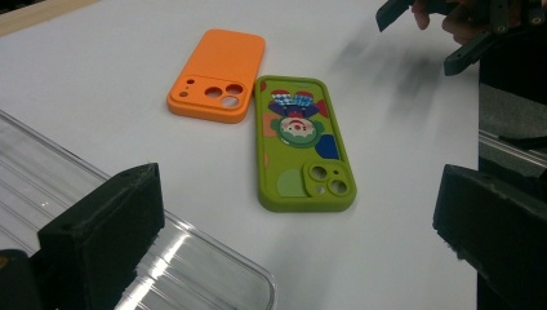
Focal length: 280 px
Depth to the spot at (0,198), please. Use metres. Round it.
0.19 metres.
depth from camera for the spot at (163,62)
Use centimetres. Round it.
31 centimetres.
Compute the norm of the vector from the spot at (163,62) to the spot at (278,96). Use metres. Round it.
0.14 metres.
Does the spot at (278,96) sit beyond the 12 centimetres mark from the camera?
Yes.
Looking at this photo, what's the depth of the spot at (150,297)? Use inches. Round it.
6 inches.
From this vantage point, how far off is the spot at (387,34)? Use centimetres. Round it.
42 centimetres.
